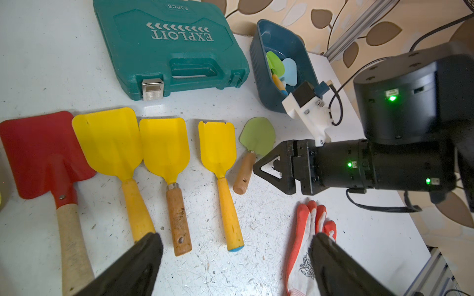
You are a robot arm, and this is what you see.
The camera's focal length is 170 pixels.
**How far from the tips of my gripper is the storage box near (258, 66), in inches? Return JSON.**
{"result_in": 15.6}

